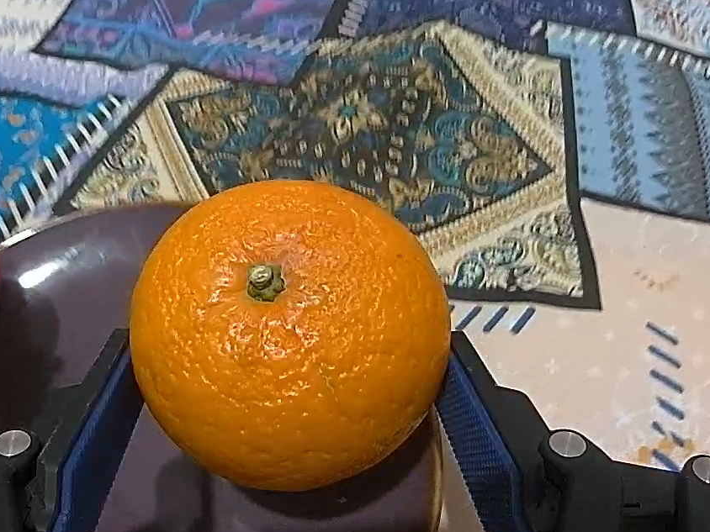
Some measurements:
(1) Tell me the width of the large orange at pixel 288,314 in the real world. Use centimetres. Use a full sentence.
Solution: Width-wise, the large orange at pixel 288,314 comes in at 6.2 centimetres.
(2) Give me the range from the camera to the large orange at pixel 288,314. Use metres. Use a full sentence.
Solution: The z-distance from the camera to the large orange at pixel 288,314 is 0.087 metres.
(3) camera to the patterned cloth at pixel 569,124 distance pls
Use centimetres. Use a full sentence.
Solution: The patterned cloth at pixel 569,124 sits 24.6 centimetres from the camera.
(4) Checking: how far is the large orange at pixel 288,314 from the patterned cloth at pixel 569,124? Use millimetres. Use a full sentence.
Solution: In the real scene, the large orange at pixel 288,314 and the patterned cloth at pixel 569,124 are separated by 229 millimetres, point to point.
